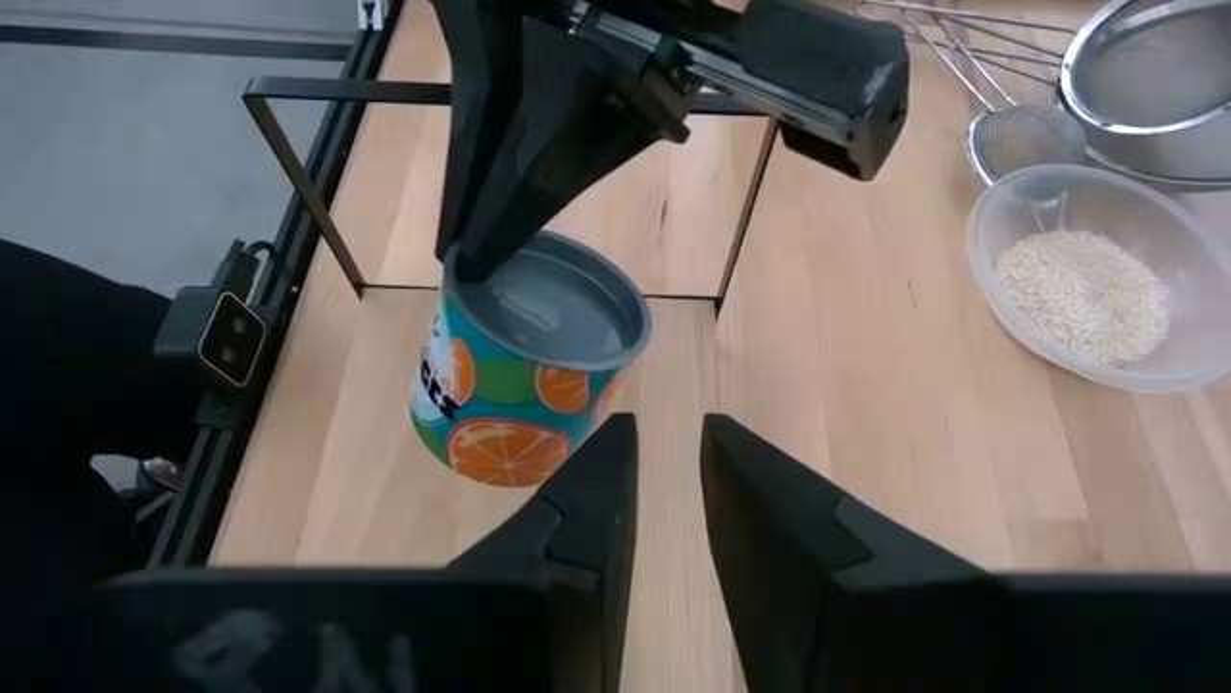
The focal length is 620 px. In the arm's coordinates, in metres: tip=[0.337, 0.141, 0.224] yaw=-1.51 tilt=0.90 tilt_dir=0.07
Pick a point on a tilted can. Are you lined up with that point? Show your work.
Tilted can: at (524, 382)
Where the gripper would land if lowered vertically: (643, 608)
Offset right in the picture ≈ -0.036 m
Offset up in the picture ≈ 0.037 m
Picture right, in the arm's axes = (cos(yaw), sin(yaw)) = (cos(-1.51), sin(-1.51)) = (0.061, -0.998)
Picture up, in the arm's axes = (-sin(yaw), cos(yaw)) = (0.998, 0.061)
Move = offset right × picture right + offset up × picture up = -0.036 × (0.061, -0.998) + 0.037 × (0.998, 0.061) = (0.035, 0.038) m
Goal = tip + move = (0.337, 0.141) + (0.035, 0.038) = (0.372, 0.179) m
Distance to move = √(0.035² + 0.038²) = 0.052 m
Lined up (within 0.02 m)? 0.052 ≥ 0.02, so no
